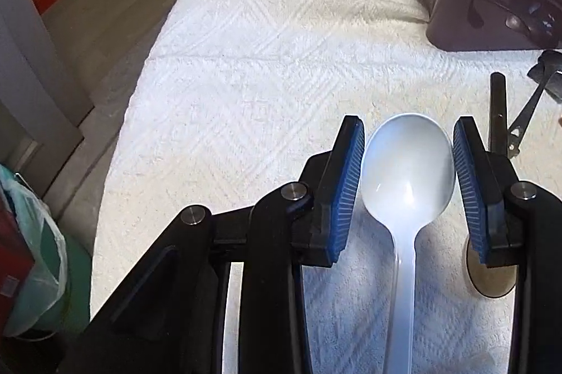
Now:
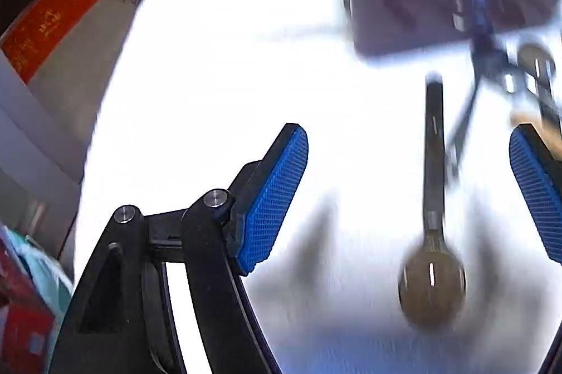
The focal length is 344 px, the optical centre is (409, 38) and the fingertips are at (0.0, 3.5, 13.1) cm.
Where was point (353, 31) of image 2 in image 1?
[429, 23]
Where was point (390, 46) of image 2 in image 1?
[459, 43]
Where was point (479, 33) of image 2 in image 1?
[538, 44]
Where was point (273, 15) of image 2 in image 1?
out of view
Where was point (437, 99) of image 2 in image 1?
[501, 99]
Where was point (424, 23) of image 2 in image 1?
[492, 26]
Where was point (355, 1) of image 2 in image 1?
out of view
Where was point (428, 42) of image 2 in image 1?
[493, 45]
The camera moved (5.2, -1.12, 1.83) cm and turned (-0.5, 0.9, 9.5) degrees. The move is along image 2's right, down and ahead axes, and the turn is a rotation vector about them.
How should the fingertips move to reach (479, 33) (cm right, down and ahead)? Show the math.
Match in image 1: (538, 44)
Lens distortion: too large to triangulate
Depth: about 27.2 cm
Right of the camera = (x - centre x) * depth / focal length = (479 - 409) * 27.2 / 344 = 5.5 cm
Down from the camera = (y - centre y) * depth / focal length = (33 - 38) * 27.2 / 344 = -0.4 cm
From the fingertips = (right, down, depth) - fingertips = (5.5, -0.4, 27.2) - (0.0, 3.5, 13.1) = (5.5, -3.9, 14.1) cm
Between the fingers? no
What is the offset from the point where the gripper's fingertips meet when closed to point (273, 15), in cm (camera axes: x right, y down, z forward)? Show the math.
Match in image 1: out of view, so can't triangulate
Depth: about 28.9 cm
Right of the camera: about -12.1 cm
Down from the camera: about -2.0 cm
From the fingertips = (right, down, depth) - fingertips = (-12.1, -2.0, 28.9) - (0.0, 3.5, 13.1) = (-12.1, -5.5, 15.8) cm
Between the fingers? no
